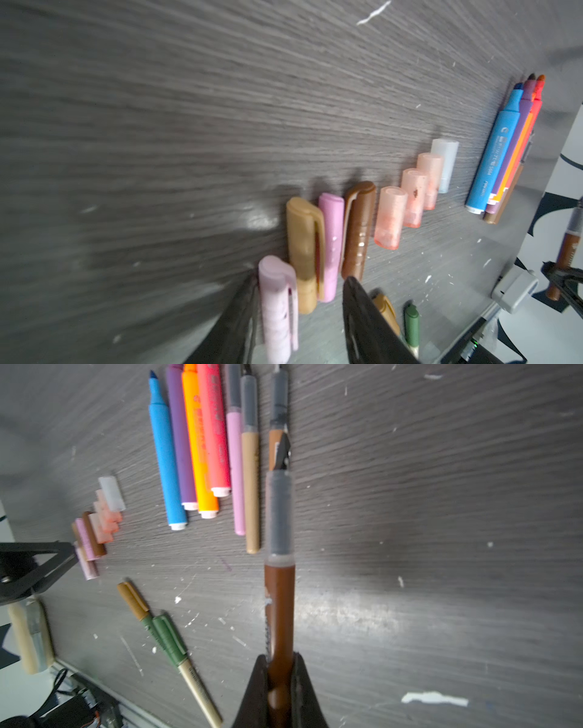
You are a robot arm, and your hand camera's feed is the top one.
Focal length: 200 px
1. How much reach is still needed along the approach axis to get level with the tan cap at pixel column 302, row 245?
About 7 mm.
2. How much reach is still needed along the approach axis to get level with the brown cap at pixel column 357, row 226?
About 26 mm.
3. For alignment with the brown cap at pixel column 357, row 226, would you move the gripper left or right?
My answer: right.
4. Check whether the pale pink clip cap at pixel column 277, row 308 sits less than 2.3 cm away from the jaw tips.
Yes
